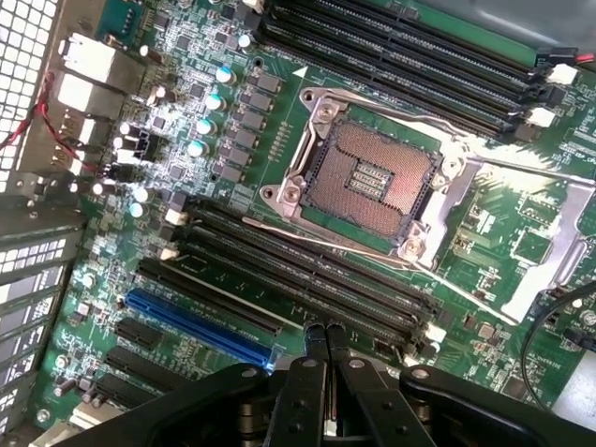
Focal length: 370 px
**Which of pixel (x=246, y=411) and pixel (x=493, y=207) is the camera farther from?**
pixel (x=493, y=207)

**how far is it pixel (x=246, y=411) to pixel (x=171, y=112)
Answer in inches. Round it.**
roughly 7 inches

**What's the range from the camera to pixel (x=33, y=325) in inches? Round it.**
roughly 8 inches

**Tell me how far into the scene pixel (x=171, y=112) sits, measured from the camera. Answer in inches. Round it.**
roughly 8 inches

